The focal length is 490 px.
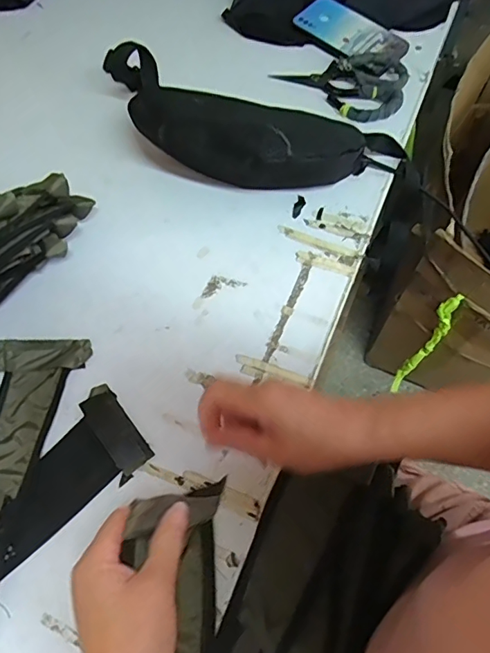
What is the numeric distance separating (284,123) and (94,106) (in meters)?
0.29

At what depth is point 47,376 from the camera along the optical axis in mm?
515

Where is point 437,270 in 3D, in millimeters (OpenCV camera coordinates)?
(321, -93, 812)

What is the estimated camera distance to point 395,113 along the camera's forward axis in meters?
0.63

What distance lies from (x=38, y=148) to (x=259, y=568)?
1.950ft

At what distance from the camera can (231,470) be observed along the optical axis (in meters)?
0.47

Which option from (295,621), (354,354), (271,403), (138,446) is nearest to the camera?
(271,403)

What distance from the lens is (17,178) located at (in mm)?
644

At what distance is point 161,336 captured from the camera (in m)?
0.54

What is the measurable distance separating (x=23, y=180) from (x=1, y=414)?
31.9 cm

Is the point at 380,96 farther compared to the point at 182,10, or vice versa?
the point at 182,10

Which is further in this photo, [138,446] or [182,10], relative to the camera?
[182,10]

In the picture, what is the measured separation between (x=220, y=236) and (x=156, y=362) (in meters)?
0.17

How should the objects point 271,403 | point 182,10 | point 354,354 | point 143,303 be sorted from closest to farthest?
point 271,403, point 143,303, point 182,10, point 354,354

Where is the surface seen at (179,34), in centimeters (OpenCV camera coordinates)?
(-9.8, -43.8, 73.3)

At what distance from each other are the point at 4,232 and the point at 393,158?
1.507 feet

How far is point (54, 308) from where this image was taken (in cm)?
54.9

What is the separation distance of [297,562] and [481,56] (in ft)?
3.29

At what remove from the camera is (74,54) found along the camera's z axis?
2.379 ft

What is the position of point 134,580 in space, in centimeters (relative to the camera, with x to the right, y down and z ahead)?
(-6.7, 15.4, 29.5)

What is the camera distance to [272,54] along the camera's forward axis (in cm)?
70.1

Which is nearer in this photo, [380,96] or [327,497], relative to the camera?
[327,497]

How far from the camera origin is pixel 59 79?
0.71 meters
